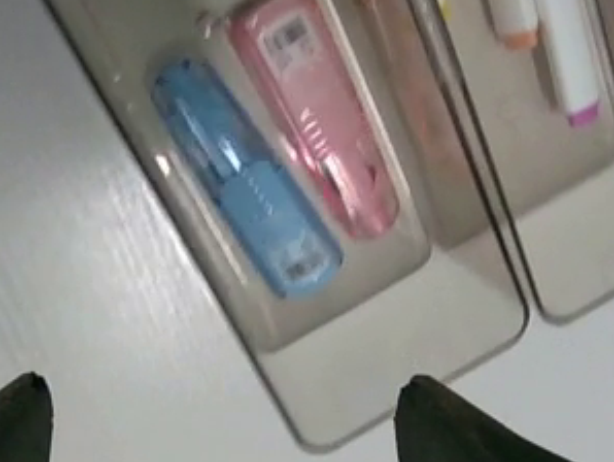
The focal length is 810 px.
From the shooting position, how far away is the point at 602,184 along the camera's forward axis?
30.1 cm

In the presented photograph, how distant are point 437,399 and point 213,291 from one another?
5.78 inches

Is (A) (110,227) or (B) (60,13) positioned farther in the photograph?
(A) (110,227)

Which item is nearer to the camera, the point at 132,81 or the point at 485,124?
the point at 132,81

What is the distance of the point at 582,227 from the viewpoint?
0.933 feet

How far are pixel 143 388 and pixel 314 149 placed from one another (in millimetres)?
101

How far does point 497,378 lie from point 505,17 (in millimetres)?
140

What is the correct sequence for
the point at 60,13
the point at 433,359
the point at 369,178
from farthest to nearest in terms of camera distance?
1. the point at 369,178
2. the point at 433,359
3. the point at 60,13

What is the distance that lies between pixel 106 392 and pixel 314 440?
0.263 feet

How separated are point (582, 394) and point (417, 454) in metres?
0.231

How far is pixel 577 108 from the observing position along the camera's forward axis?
277 millimetres

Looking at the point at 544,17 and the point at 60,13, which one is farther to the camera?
the point at 544,17

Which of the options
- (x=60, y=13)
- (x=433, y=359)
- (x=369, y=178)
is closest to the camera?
(x=60, y=13)

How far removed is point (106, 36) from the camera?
23.5cm

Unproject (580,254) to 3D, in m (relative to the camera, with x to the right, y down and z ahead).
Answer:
(0.087, 0.008, 0.268)

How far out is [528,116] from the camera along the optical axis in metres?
0.288

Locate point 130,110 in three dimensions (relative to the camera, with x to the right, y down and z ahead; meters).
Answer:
(-0.054, -0.036, 0.244)

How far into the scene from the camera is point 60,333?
0.260 metres

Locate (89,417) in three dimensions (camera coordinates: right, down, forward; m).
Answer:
(-0.076, 0.065, 0.273)

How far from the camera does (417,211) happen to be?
0.287 metres

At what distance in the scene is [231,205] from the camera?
25.4cm

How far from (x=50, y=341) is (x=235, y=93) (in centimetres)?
10.0

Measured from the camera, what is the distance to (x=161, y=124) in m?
0.248
